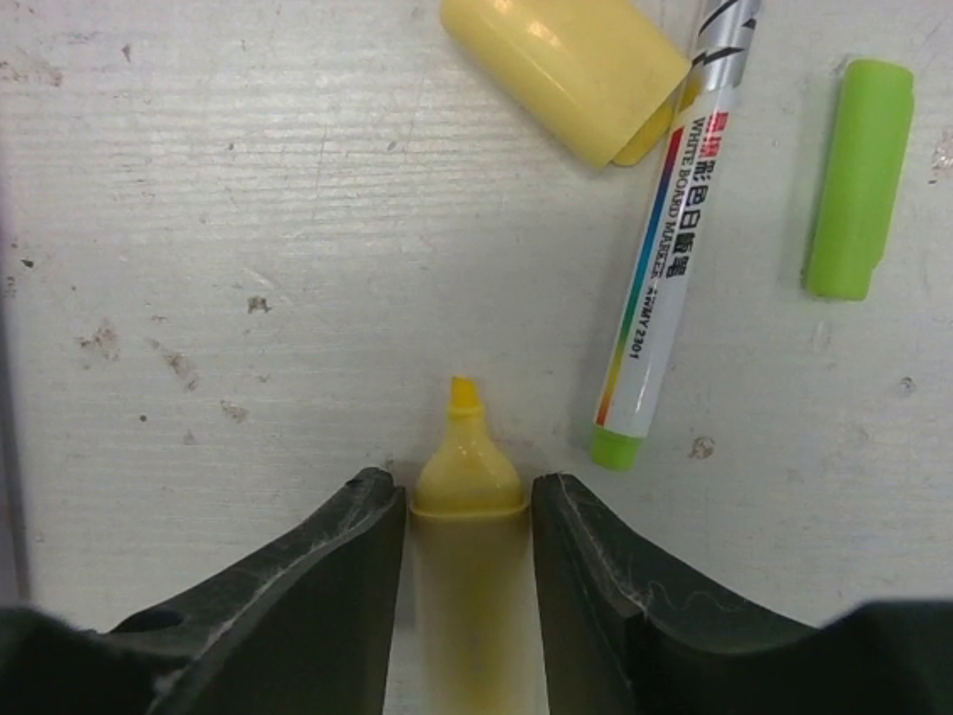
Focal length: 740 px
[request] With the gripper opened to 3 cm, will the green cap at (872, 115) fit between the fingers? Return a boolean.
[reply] true
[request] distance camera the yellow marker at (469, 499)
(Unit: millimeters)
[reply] 140 mm
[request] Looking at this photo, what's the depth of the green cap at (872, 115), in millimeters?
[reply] 130 mm
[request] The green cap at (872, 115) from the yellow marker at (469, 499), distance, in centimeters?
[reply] 10.1 cm
